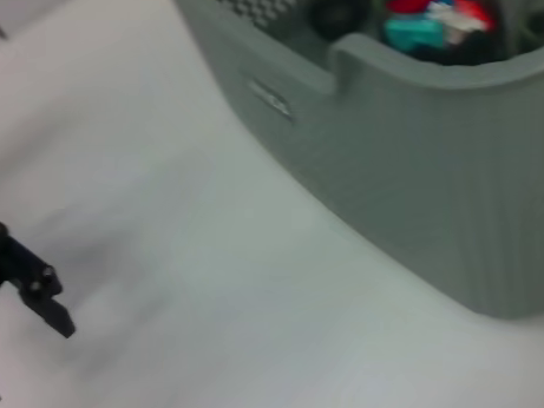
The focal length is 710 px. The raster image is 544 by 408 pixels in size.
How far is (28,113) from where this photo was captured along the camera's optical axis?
2.331 feet

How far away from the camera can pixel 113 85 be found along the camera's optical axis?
692 mm

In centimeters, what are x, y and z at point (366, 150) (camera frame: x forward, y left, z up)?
(34.1, -4.5, 2.6)

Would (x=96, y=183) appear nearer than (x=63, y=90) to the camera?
Yes

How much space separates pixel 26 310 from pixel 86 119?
0.680 ft

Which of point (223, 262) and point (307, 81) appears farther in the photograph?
point (223, 262)

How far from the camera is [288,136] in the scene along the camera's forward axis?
16.98 inches

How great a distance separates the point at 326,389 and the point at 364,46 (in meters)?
0.22

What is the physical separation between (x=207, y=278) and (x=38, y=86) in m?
0.35

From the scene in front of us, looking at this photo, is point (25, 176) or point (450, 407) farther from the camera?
point (25, 176)

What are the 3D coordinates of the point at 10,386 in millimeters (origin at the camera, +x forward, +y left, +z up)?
(495, 178, -125)

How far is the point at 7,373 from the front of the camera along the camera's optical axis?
0.50 metres

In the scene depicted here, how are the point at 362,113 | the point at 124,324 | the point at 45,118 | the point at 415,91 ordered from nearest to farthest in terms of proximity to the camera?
1. the point at 415,91
2. the point at 362,113
3. the point at 124,324
4. the point at 45,118

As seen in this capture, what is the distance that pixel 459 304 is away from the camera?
41.5 centimetres

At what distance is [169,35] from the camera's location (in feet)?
2.34

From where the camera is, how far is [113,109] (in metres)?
0.67

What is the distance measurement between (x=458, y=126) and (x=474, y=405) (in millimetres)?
181

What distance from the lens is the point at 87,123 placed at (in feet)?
2.19

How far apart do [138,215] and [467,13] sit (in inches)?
11.58

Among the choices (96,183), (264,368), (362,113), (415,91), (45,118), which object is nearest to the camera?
(415,91)

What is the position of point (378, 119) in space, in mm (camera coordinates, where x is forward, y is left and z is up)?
(304, -45, 36)

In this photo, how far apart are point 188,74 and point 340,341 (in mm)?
331

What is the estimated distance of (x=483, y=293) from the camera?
37.5 cm
